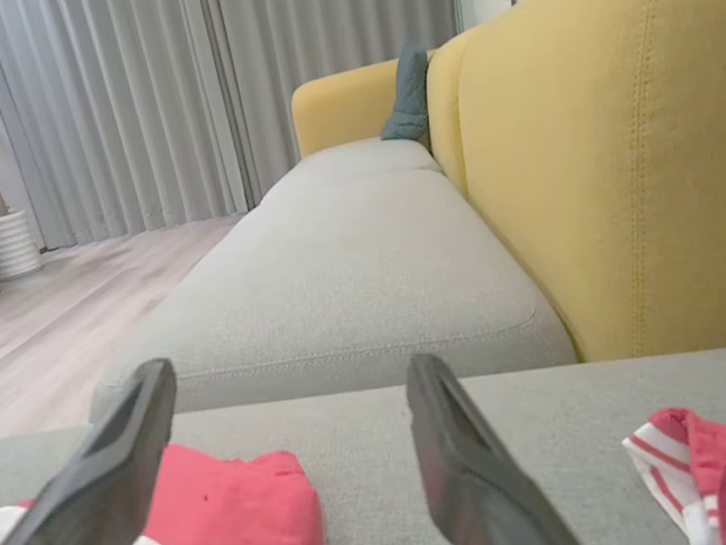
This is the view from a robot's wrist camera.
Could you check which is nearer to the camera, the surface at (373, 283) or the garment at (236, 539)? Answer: The garment at (236, 539).
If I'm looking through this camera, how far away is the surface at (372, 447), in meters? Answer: ~0.348 m.
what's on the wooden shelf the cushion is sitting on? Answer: No shelf, the cushion is on the sofa.
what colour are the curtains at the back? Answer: The curtains are grey.
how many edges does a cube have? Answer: A cube has 12 edges.
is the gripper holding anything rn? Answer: No, the jaws are open with nothing gripped between them.
